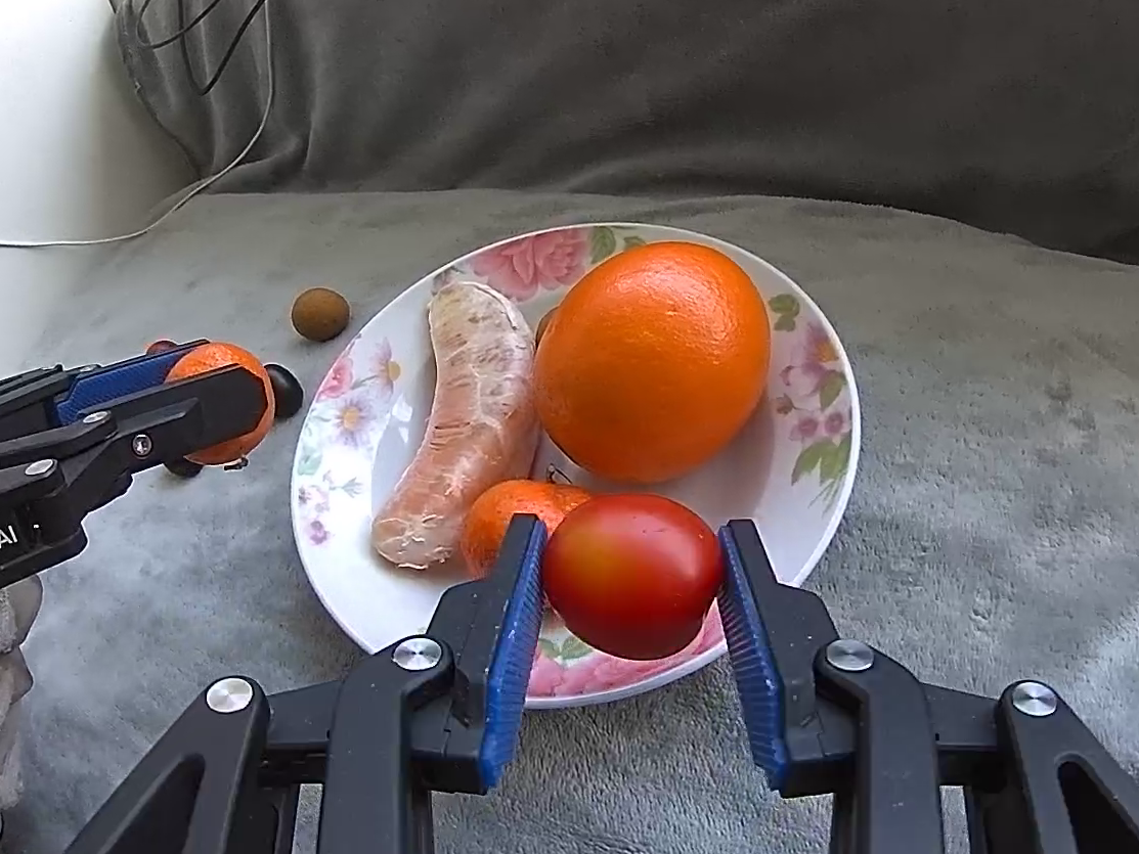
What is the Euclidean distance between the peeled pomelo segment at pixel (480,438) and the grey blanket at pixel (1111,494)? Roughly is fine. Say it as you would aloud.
eight inches
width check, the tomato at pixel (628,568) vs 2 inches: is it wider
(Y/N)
N
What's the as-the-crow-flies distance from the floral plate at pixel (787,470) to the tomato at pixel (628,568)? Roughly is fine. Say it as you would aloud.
three inches
